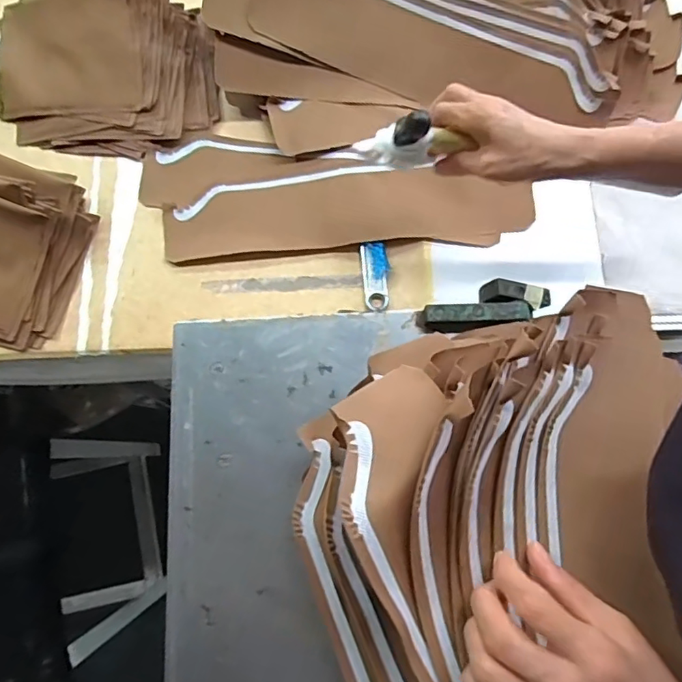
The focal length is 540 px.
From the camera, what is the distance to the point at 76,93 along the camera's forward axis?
629 mm

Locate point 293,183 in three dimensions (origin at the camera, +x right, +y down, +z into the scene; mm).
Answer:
(-55, -180, 616)

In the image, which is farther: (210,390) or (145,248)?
(145,248)

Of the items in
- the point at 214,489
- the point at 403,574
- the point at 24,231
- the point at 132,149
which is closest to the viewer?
the point at 403,574

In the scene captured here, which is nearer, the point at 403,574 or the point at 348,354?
the point at 403,574

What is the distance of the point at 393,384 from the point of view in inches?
14.03

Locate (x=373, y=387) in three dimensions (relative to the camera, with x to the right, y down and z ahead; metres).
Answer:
(0.021, 0.030, 0.357)

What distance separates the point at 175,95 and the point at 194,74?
4.4 centimetres

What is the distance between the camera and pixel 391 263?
594mm

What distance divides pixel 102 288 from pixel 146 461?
69.1 centimetres

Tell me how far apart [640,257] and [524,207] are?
13.6 cm

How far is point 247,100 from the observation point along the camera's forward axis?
627 millimetres

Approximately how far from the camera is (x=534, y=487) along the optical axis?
362mm

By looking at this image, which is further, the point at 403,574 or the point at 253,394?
the point at 253,394

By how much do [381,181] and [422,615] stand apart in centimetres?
43.7

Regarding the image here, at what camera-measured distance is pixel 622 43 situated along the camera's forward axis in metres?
0.58

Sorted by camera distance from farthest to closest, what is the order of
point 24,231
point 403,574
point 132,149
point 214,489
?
1. point 132,149
2. point 24,231
3. point 214,489
4. point 403,574

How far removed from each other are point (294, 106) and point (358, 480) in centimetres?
46.3

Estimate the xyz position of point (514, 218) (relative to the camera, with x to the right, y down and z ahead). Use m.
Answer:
(0.191, -0.135, 0.602)

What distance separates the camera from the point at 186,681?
0.40 meters

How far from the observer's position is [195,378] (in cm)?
44.7

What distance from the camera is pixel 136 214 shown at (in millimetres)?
617

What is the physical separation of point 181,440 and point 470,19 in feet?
1.77
